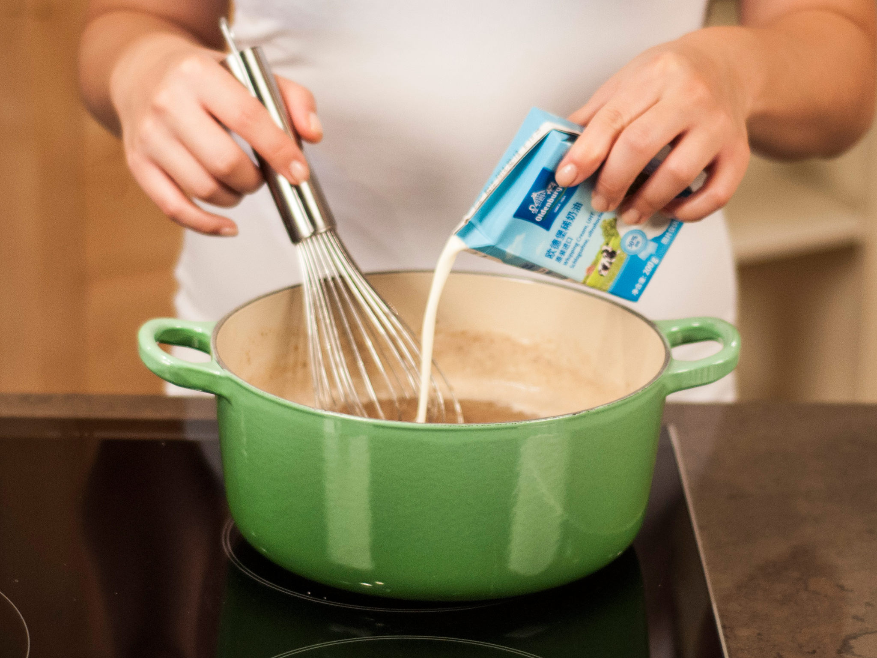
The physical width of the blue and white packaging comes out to 7.6 cm.
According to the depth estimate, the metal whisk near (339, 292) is 80.9 cm from the camera.
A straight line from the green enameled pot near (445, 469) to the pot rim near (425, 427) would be 2.2 cm long.
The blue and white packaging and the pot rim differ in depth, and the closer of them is the pot rim.
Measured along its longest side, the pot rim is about 19.6 cm.
